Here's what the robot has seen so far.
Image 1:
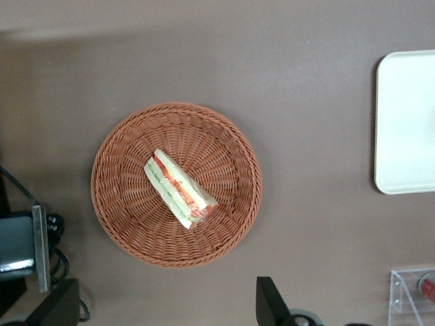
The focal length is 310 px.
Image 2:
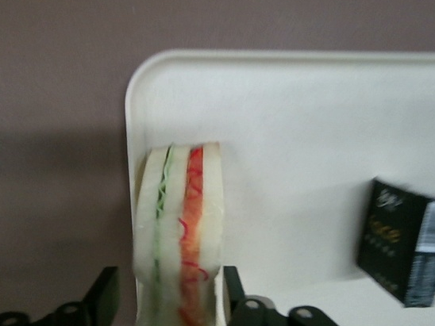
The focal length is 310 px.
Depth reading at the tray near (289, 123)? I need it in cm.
22.3 cm
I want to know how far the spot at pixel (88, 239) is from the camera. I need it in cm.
21.5 cm
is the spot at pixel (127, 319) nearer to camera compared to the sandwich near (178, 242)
no
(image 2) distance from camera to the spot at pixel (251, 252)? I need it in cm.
23.3 cm
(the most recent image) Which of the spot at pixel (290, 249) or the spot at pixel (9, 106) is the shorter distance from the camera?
the spot at pixel (9, 106)
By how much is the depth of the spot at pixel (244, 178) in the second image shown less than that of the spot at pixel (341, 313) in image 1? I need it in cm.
42.2 cm
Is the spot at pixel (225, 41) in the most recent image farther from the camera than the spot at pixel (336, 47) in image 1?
no
